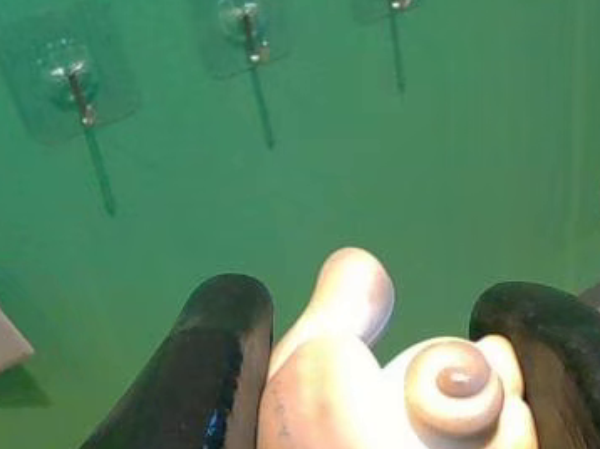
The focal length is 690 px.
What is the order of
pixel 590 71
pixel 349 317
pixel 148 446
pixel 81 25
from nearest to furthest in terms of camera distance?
pixel 148 446 → pixel 349 317 → pixel 81 25 → pixel 590 71

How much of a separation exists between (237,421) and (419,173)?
1.242ft

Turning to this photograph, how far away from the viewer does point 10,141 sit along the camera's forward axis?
0.304 metres

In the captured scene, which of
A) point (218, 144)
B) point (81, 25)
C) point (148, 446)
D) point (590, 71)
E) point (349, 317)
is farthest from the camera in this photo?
point (590, 71)

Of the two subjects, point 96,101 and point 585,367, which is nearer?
point 585,367

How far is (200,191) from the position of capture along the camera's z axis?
0.359 m

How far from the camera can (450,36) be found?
1.353 ft

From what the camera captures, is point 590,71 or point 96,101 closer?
point 96,101

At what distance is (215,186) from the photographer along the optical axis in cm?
36.3

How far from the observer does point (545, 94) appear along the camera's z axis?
1.554ft

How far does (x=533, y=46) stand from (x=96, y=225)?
0.304 metres

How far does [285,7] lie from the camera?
35.1cm

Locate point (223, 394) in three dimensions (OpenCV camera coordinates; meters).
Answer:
(-0.008, 0.017, 0.069)

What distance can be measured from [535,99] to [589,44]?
6.0 cm

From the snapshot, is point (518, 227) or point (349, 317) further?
point (518, 227)

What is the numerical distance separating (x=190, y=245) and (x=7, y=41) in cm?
13.1

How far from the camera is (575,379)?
0.234 ft

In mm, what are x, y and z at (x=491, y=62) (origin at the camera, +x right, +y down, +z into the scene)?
(123, -104, 437)

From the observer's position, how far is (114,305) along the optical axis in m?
0.354

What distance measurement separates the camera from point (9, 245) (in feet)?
1.038

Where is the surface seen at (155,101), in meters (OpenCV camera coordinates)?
(-0.069, -0.059, 0.332)

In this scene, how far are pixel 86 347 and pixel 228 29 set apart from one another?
17.6 centimetres
